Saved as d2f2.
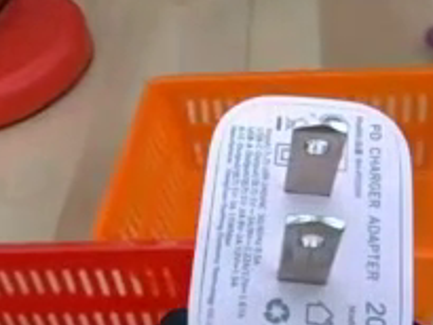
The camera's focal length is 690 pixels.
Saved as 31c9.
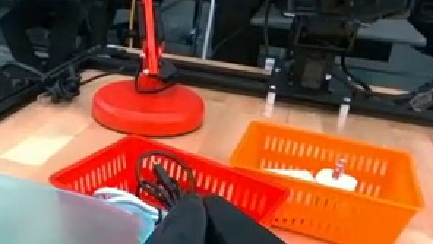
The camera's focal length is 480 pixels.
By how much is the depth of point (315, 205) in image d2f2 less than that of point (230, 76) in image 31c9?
69.9 cm
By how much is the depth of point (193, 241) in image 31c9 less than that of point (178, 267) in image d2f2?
18.4 cm
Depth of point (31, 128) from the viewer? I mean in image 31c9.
54.4 cm
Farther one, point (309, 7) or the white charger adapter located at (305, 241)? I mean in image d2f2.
point (309, 7)
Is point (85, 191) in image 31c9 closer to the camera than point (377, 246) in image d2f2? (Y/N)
N
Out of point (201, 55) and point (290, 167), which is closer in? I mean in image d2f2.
point (290, 167)
